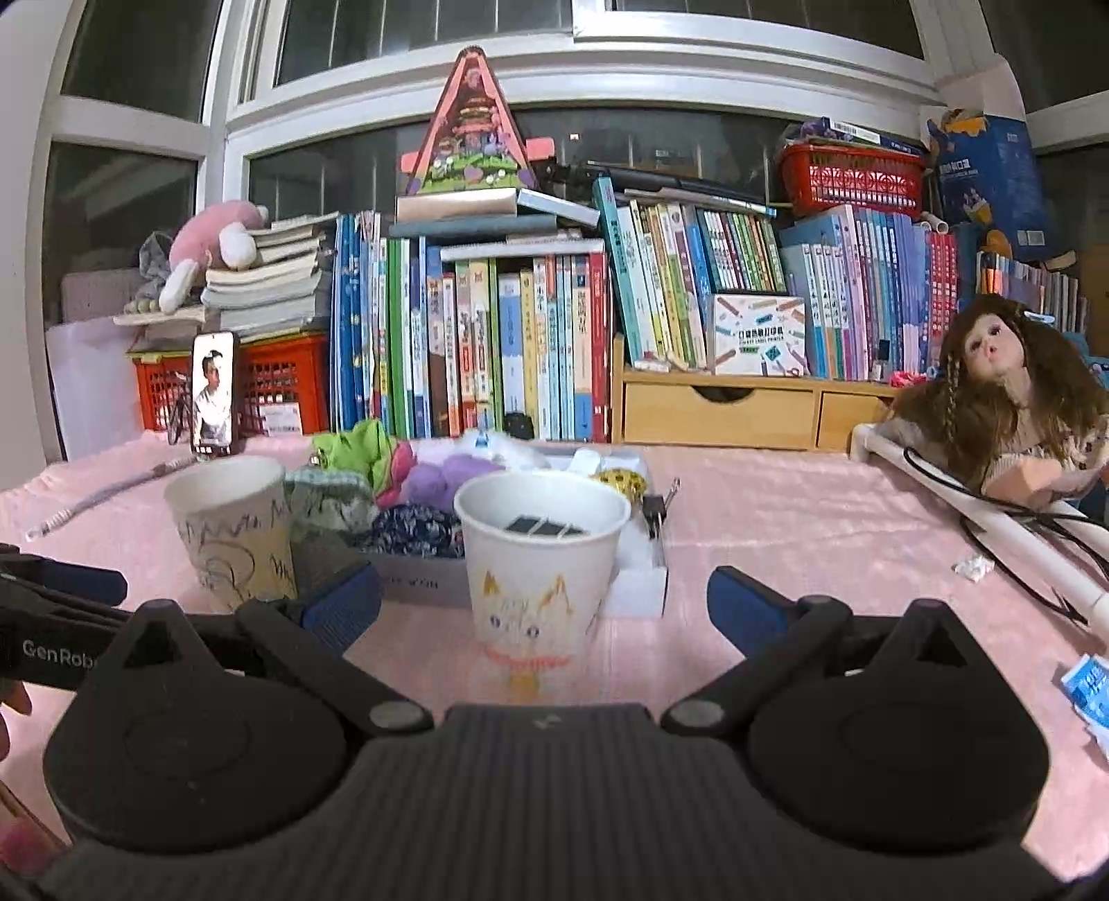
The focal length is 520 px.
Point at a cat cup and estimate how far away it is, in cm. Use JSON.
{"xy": [538, 576], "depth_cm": 19.9}
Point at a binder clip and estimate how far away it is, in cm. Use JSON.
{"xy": [656, 510], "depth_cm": 34.6}
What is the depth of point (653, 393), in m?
0.59
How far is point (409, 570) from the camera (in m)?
0.28
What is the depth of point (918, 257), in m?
0.53
